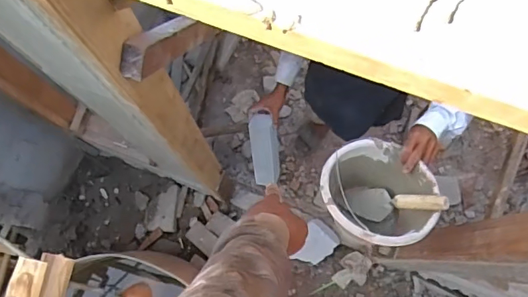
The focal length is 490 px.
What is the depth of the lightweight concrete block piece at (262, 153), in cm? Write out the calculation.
Edge pixels: (259, 112), (269, 184)
Real size ≈ 26.3 cm
Size in pixels = √((269 − 259)² + (184 − 112)²) = 73 px
Depth = focal length × real size / size in pixels = 490 × 26.3 / 73 = 176.5 cm
